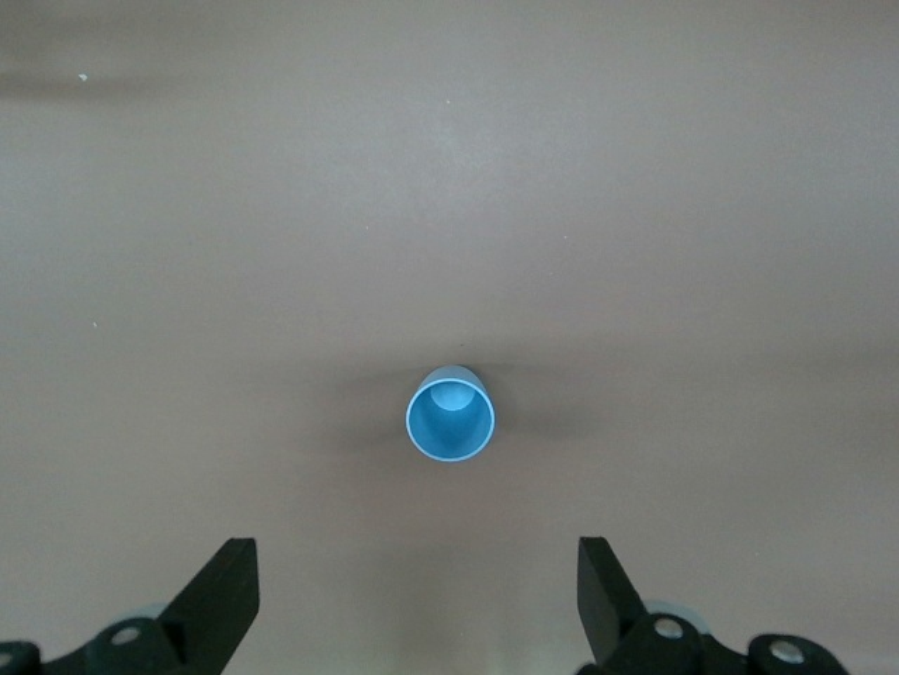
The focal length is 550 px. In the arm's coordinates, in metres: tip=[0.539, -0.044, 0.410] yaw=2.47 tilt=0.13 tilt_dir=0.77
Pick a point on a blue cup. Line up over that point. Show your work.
Blue cup: pixel (451, 418)
Going straight down, the gripper lands at: (450, 316)
Offset right in the picture ≈ -0.002 m
Offset up in the picture ≈ -0.107 m
Picture right, in the arm's axes = (cos(yaw), sin(yaw)) = (cos(2.47), sin(2.47)) = (-0.783, 0.622)
Picture up, in the arm's axes = (-sin(yaw), cos(yaw)) = (-0.622, -0.783)
Move = offset right · picture right + offset up · picture up = -0.002 · (-0.783, 0.622) + (-0.107) · (-0.622, -0.783) = (0.068, 0.083) m
New position = tip + move = (0.539, -0.044) + (0.068, 0.083) = (0.607, 0.039) m
Distance to move = √(0.068² + 0.083²) = 0.107 m
Lined up before the move (within 0.02 m)? 0.107 ≥ 0.02, so no
